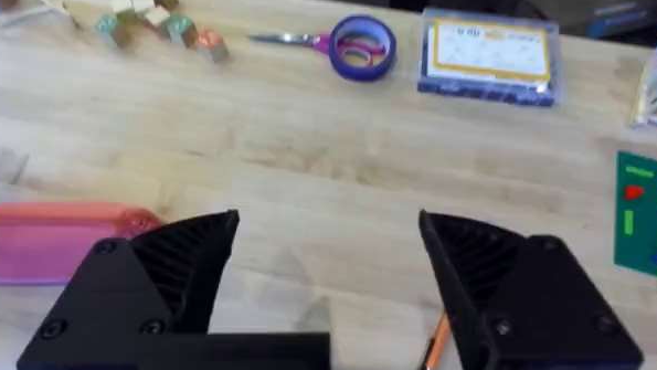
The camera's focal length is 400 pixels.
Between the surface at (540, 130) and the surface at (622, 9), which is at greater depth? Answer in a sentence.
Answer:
For the surface at (540, 130) versus the surface at (622, 9), the deeper object is the surface at (622, 9).
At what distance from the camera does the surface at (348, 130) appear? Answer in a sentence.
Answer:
From where the picture was taken, the surface at (348, 130) is about 551 mm away.
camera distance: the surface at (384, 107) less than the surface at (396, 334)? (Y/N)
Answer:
N
